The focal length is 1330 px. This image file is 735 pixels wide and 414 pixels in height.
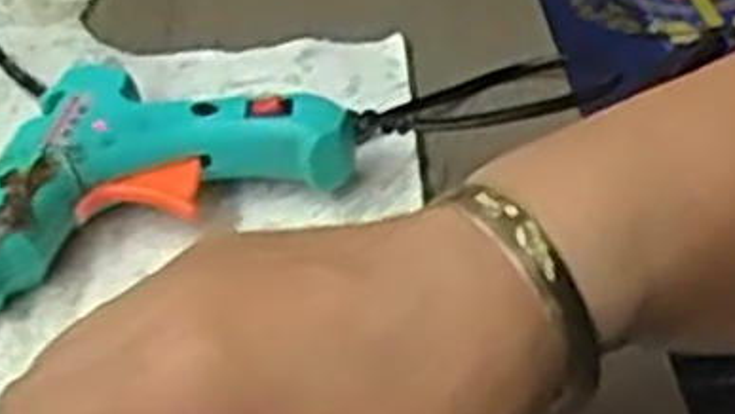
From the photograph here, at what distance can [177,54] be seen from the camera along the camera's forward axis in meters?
0.503

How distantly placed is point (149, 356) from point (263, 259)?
33 millimetres

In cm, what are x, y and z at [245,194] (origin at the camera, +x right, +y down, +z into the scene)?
(-3.9, -0.4, 42.7)

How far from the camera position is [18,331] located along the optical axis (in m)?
0.382

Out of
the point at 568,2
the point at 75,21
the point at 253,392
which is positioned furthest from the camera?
the point at 568,2

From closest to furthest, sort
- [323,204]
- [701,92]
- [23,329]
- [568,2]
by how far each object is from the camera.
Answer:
1. [701,92]
2. [23,329]
3. [323,204]
4. [568,2]

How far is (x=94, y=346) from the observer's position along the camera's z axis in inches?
10.98

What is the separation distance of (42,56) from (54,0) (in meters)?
0.038

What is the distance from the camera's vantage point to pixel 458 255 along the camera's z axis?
275mm

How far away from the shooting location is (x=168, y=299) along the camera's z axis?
0.893 ft

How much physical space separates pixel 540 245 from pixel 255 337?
6.3cm

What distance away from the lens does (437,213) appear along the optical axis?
291 millimetres

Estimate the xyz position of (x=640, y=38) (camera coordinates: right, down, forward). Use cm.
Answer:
(15.2, -9.3, 73.4)

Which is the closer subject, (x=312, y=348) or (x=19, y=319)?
(x=312, y=348)

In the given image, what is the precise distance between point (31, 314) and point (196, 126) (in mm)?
77

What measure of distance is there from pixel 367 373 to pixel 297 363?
1.4 cm

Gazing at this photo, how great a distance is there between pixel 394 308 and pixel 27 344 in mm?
153

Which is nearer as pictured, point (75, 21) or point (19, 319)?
point (19, 319)

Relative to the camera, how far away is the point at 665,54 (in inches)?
28.32

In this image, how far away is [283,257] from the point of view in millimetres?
281

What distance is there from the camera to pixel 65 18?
545mm

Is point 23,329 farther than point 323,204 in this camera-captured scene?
No

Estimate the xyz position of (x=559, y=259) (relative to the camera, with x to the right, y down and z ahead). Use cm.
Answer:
(4.0, 1.1, 27.7)
